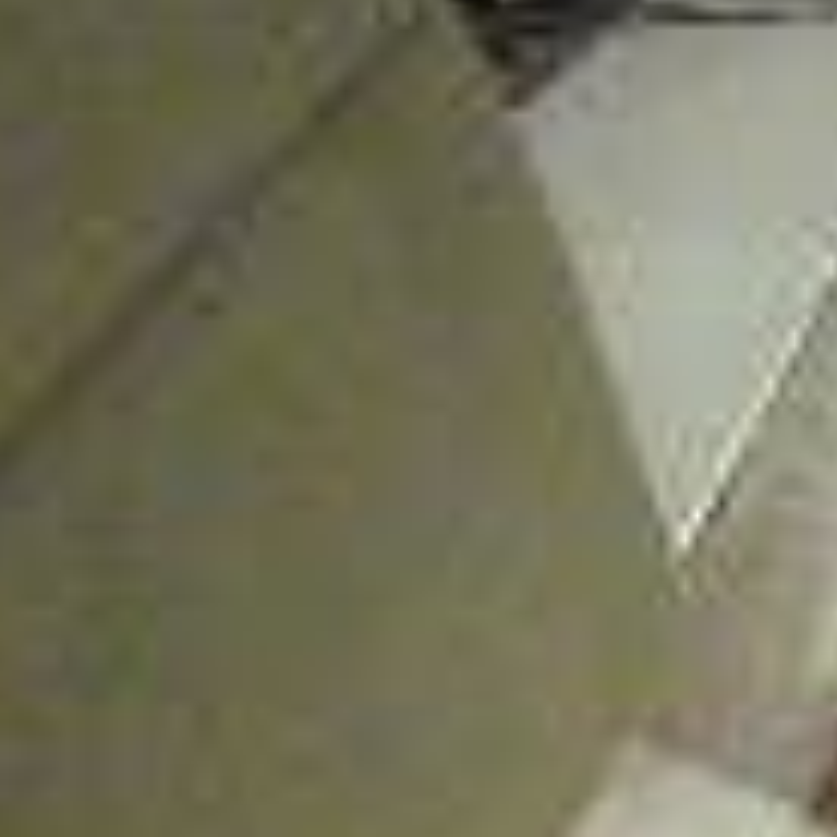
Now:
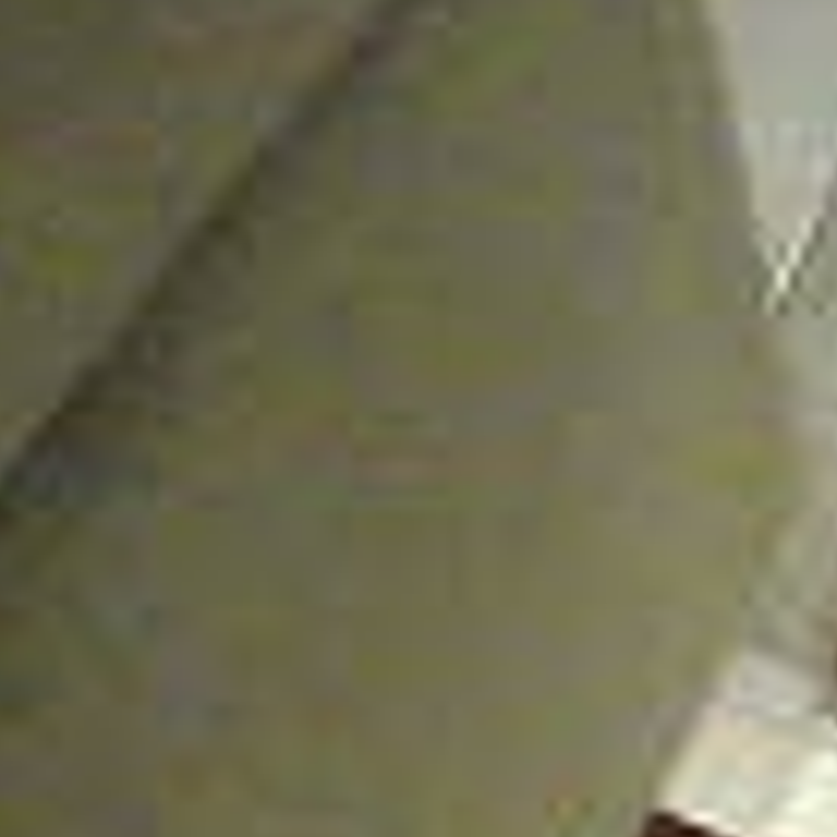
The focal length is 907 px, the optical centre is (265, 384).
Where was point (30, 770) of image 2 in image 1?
out of view
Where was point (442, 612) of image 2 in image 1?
[241, 739]
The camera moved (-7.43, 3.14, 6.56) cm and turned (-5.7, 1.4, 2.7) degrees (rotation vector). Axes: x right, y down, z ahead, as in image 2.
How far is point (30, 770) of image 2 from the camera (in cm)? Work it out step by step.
Same point in image 1: out of view, so can't triangulate
Depth by eye ≈ 19.9 cm
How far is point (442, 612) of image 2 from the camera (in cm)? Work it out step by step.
Same point in image 1: (241, 739)
Lens distortion: too large to triangulate
Depth by eye ≈ 30.6 cm
